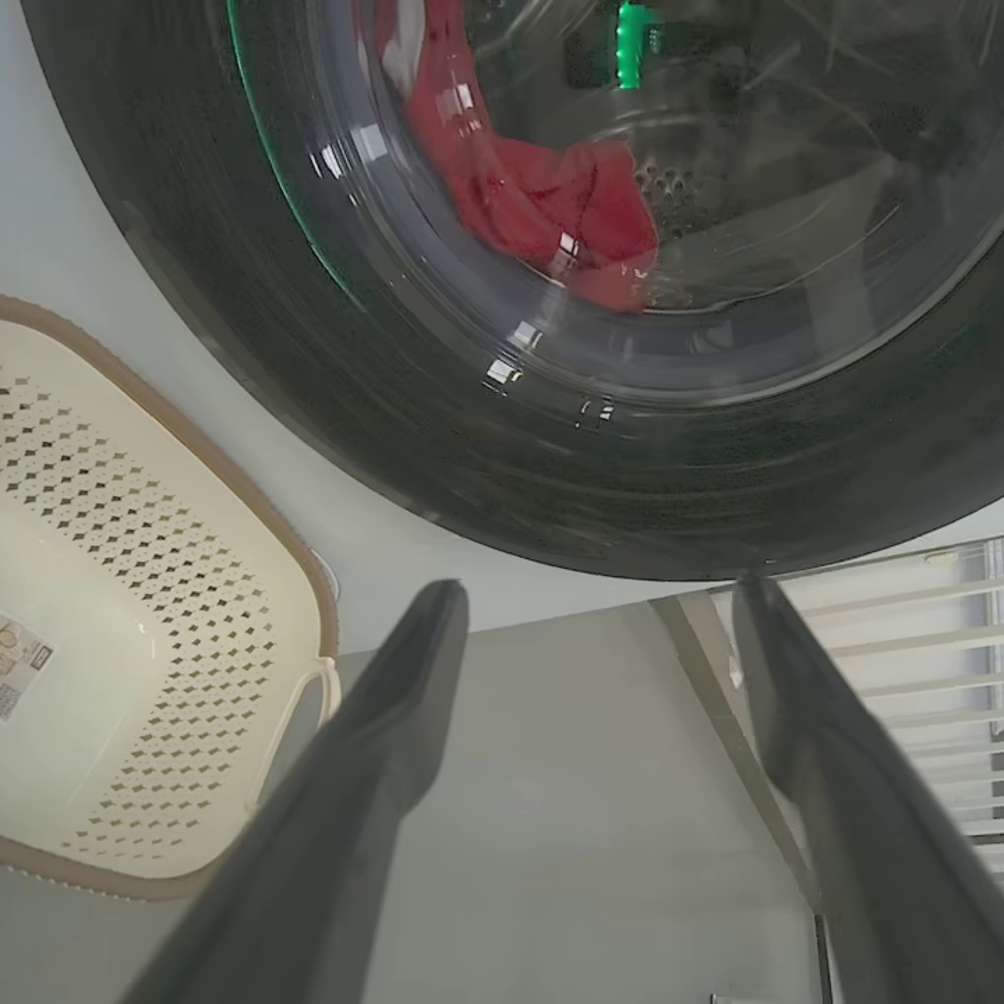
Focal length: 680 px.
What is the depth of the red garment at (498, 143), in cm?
35.0
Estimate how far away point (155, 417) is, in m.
0.385
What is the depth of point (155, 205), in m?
0.278
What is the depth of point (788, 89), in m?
0.334
